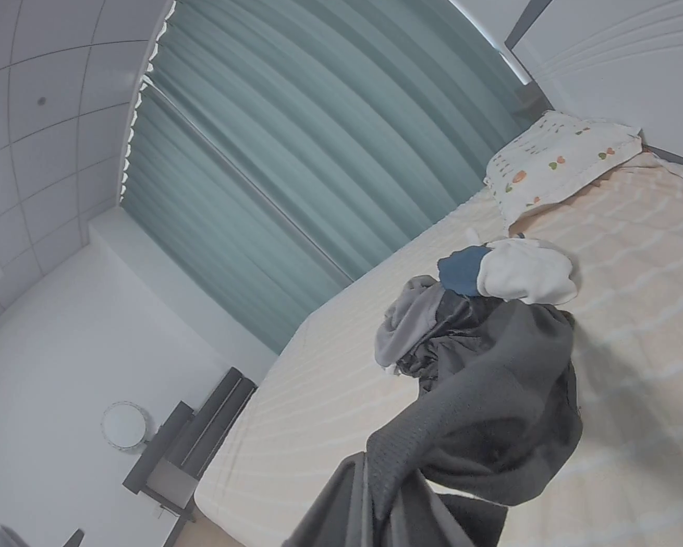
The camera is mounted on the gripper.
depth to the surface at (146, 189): 2.52 m
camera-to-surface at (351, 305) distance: 1.39 m
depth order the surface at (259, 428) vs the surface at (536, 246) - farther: the surface at (259, 428)
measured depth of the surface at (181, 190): 2.34 m
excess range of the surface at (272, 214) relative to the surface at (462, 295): 1.62 m
